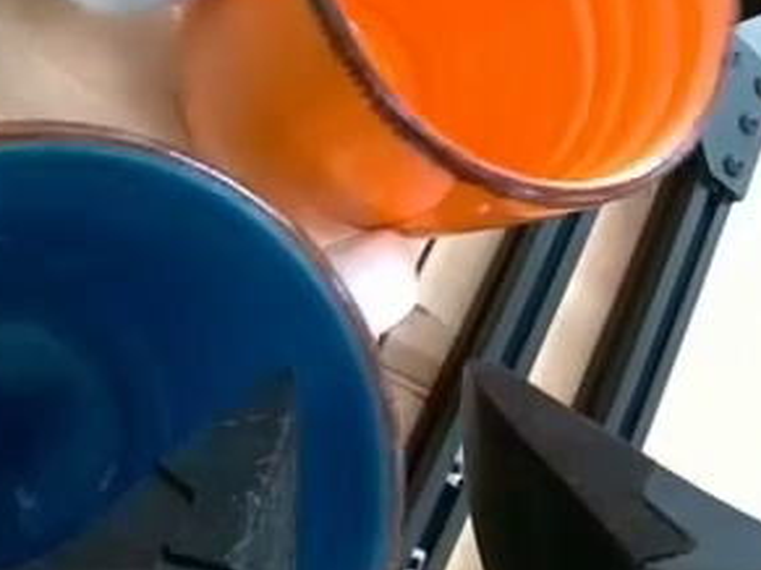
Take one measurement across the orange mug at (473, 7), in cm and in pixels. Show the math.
Physical size: about 9.7 cm
Endpoints: (192, 7), (733, 7)
Size in the image = 733 - 192 = 541 px
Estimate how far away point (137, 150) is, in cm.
10.6
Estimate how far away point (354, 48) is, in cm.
11.7
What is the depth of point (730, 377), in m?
0.33
